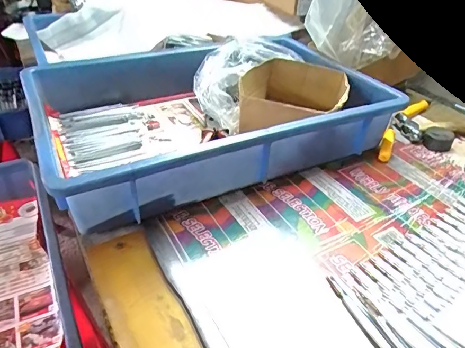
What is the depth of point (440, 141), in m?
0.530
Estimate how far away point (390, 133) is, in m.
0.550
